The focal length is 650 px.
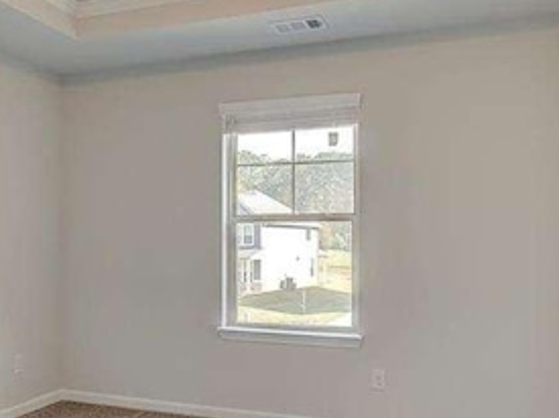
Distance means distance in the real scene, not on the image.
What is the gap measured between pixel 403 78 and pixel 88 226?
2.34 meters

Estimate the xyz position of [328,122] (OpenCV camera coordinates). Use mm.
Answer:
(285, -526, 4118)

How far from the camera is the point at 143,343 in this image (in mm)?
4400

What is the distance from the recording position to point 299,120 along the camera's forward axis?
417 cm

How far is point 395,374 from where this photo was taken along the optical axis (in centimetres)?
390

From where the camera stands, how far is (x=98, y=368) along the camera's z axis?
449 cm

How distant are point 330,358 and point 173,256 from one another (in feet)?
4.06

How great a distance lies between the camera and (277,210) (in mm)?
4271

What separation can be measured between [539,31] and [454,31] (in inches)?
17.0

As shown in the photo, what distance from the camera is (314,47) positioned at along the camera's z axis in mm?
4114

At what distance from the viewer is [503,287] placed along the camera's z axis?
3.74 meters

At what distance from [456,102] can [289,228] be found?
1232 millimetres

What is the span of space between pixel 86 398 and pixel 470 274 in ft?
8.93

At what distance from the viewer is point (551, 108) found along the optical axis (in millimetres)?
3706

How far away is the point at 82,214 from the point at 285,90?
1.69 meters

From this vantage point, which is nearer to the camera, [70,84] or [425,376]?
[425,376]

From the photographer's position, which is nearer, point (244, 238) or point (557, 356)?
point (557, 356)

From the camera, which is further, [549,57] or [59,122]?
[59,122]

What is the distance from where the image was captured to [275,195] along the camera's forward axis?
14.0 feet

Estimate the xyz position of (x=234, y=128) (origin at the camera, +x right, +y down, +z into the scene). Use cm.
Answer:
(-31, -52, 430)

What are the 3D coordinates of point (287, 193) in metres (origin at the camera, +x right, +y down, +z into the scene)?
(0.04, -0.09, 4.24)
